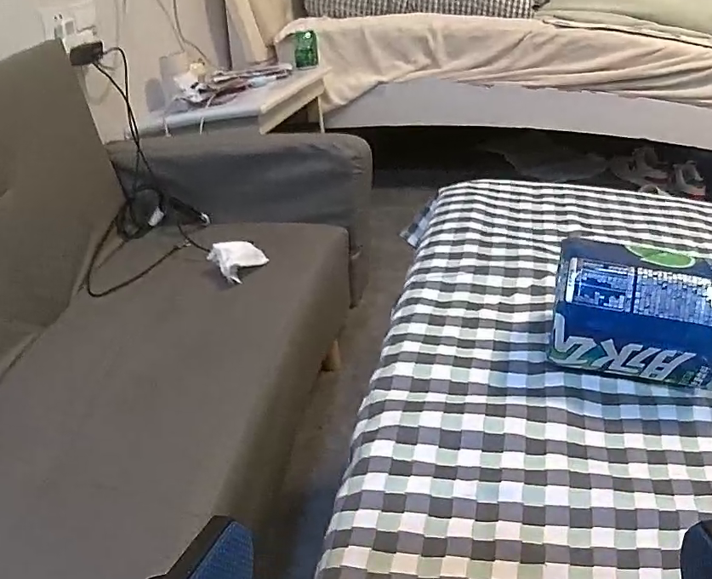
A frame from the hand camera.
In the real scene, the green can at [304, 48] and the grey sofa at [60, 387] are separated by 114.2 centimetres, point to point.
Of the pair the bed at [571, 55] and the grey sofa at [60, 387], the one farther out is the bed.
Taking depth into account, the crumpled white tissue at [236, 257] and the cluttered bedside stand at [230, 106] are 52.3 centimetres apart.
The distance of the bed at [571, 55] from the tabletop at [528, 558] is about 153.2 centimetres.
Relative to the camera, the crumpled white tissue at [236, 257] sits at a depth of 78.7 centimetres.
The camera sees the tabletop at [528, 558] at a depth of 17.7 centimetres.
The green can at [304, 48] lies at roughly 140.7 centimetres from the camera.
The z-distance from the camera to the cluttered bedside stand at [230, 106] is 113.8 centimetres.
